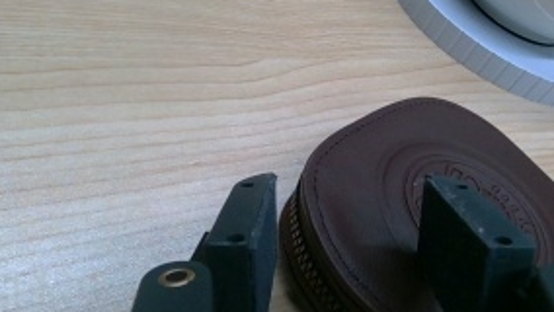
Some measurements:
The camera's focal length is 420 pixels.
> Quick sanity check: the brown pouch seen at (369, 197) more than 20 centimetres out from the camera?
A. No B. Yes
A. No
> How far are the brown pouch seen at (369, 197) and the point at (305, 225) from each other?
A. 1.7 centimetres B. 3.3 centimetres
A. 1.7 centimetres
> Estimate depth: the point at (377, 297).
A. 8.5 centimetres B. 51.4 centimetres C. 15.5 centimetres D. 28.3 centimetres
A. 8.5 centimetres
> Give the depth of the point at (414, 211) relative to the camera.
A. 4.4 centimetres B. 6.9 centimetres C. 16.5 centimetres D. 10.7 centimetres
D. 10.7 centimetres
